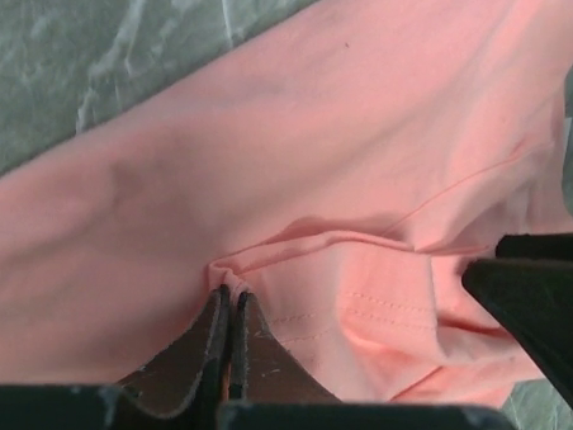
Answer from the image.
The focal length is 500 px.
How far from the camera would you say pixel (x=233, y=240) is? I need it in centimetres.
14.8 cm
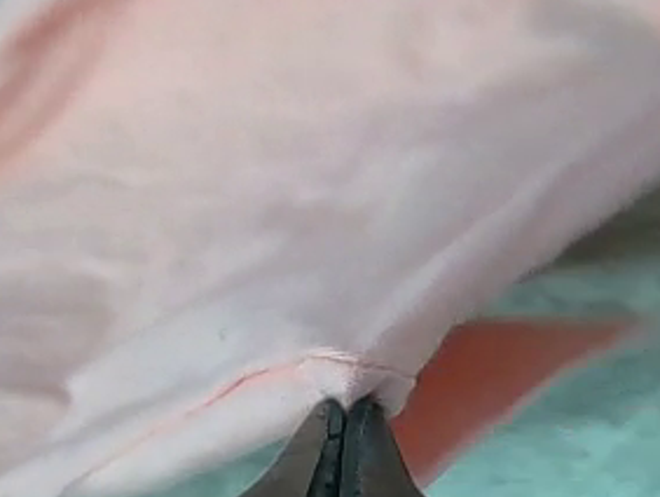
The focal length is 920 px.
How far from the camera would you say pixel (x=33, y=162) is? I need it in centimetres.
47.4 cm
